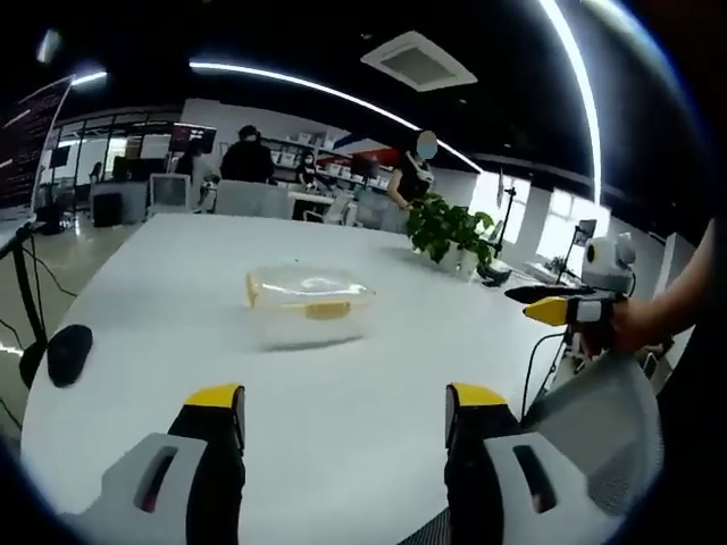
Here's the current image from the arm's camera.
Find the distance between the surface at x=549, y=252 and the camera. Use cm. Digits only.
412.5
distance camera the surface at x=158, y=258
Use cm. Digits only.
42.3
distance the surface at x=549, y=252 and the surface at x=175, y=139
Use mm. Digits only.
6892
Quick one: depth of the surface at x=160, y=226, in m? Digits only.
0.634
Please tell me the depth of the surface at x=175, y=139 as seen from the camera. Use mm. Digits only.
1851
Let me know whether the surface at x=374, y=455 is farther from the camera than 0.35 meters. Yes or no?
no
